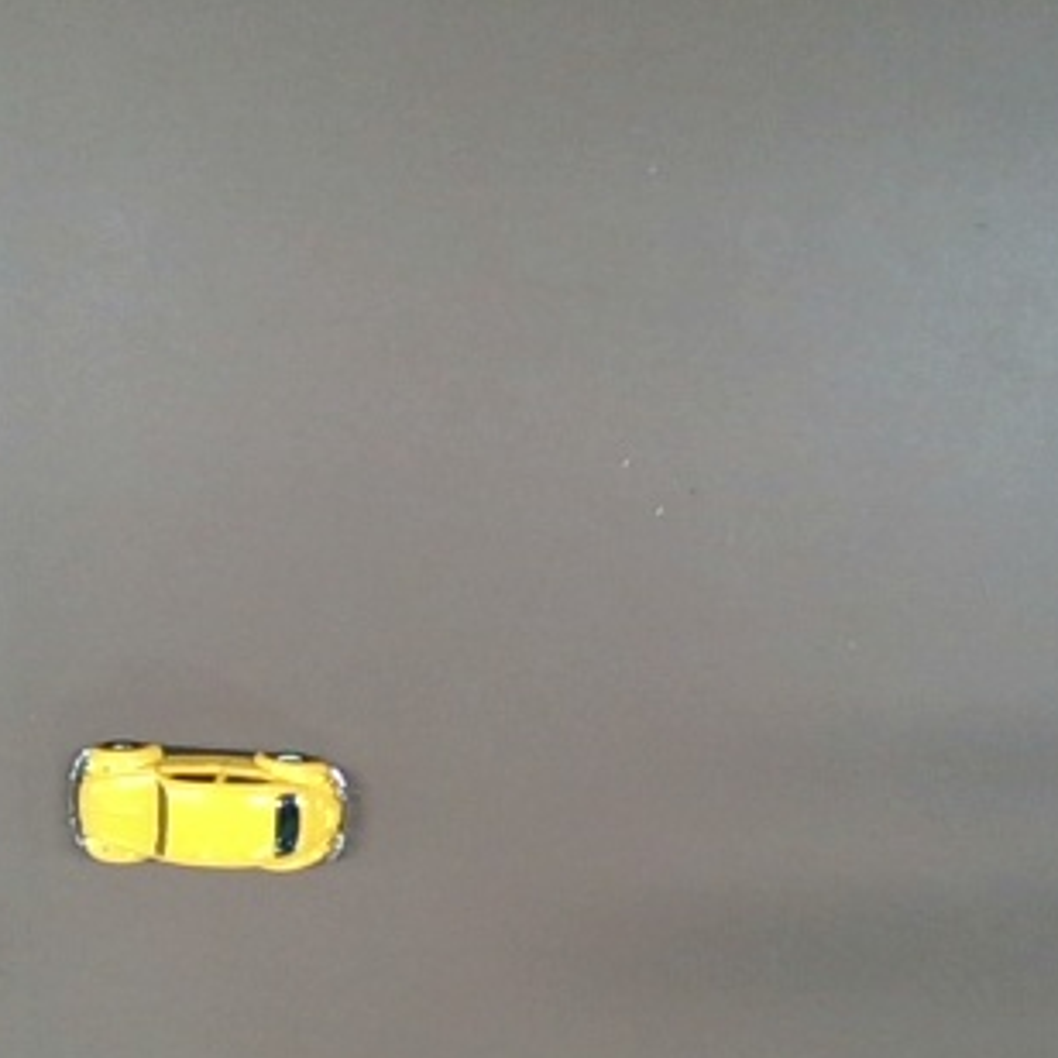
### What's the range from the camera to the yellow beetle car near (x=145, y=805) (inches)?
20.7

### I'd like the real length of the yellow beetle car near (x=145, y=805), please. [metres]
0.112

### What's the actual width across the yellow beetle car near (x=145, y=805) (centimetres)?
4.6

